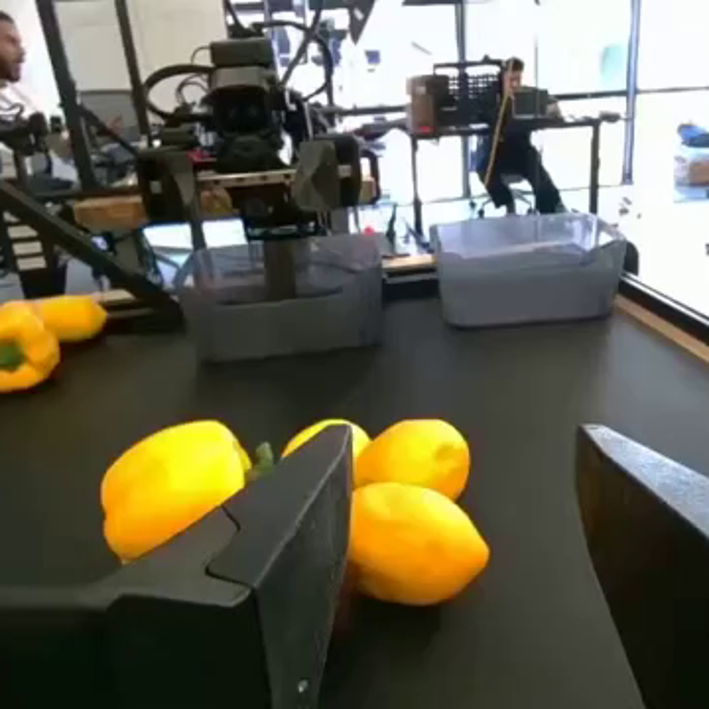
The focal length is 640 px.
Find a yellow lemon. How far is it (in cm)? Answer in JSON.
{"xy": [418, 554], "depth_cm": 29.4}
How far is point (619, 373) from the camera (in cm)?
54.6
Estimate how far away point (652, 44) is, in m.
4.619
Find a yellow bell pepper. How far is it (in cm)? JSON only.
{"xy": [8, 345], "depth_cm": 55.6}
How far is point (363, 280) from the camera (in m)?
0.597
